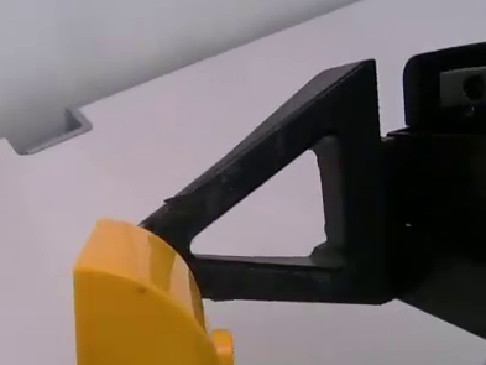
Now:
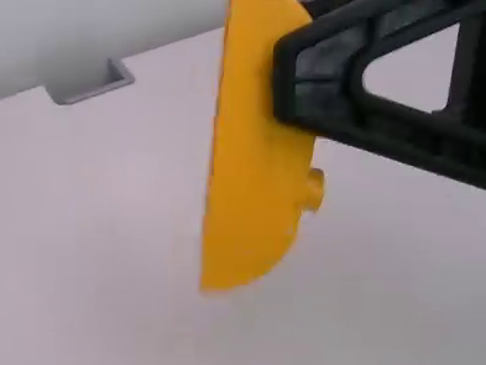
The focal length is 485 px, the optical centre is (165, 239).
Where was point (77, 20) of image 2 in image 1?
[33, 75]
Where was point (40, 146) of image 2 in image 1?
[3, 196]
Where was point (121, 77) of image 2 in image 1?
[79, 125]
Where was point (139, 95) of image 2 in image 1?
[92, 143]
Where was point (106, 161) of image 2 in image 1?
[67, 207]
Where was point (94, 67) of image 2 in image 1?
[52, 116]
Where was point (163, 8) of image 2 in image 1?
[114, 58]
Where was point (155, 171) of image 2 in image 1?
[113, 213]
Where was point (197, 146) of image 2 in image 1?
[151, 187]
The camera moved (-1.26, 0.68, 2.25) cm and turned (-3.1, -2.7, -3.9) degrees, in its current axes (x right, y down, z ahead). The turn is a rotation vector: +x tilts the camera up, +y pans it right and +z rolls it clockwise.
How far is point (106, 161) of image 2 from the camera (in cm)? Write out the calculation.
Match in image 1: (67, 207)
Lens distortion: small
Corrected for the turn = (67, 207) rotated by (3.1, 2.7, 3.9) degrees = (93, 175)
Parallax in y = 175 - 161 = 14 px
Pixels from centre = 175 - 239 = -64 px
Depth = (focal length * move down - pixels from centre * move ahead) / parallax = (485 * 0.68 - (-64) * 2.25) / 14 = (329.8 - (-144)) / 14 = 473.8 / 14 = 33.8 cm
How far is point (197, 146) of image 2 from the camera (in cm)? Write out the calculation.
Match in image 1: (151, 187)
Lens distortion: small
Corrected for the turn = (151, 187) rotated by (3.1, 2.7, 3.9) degrees = (178, 160)
Parallax in x = 178 - 197 = -19 px
Pixels from centre = 178 - 165 = 13 px
Depth = (focal length * move right - pixels from centre * move ahead) / parallax = (485 * (-1.26) - 13 * 2.25) / (-19) = (-611.1 - 29.25) / (-19) = -640.35 / (-19) = 33.7 cm
